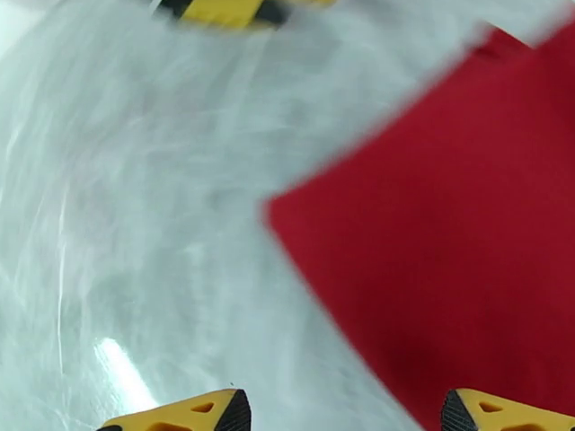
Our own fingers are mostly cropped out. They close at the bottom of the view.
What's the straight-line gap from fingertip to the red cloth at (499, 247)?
112 millimeters

